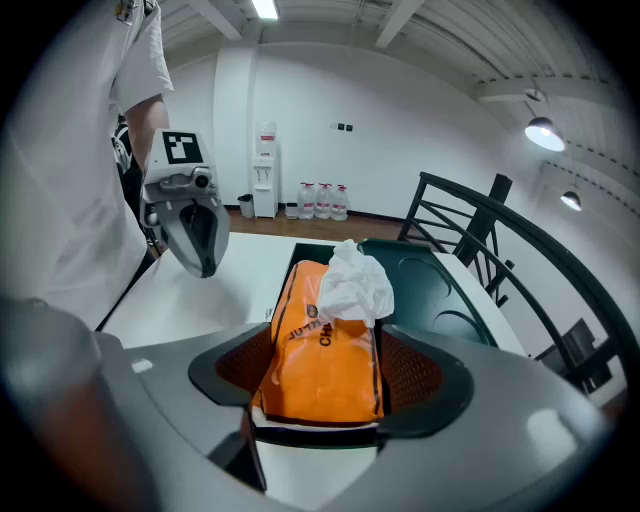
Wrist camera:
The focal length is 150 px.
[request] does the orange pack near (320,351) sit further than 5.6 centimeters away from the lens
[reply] yes
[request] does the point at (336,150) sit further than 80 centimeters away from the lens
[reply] yes
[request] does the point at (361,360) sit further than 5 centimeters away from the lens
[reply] yes
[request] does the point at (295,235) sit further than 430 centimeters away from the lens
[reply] no
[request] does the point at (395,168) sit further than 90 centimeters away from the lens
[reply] yes
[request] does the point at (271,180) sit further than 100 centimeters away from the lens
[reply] yes
